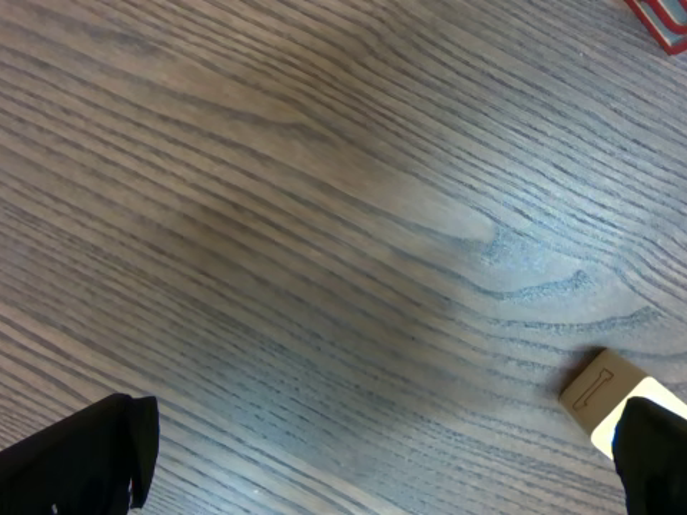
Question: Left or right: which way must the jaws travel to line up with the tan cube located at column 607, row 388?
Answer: Right

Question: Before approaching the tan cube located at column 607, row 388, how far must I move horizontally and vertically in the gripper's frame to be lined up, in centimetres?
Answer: Right: 8.5 centimetres, down: 4.0 centimetres

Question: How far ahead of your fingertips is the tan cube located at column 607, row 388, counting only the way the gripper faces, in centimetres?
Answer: 5.5 centimetres

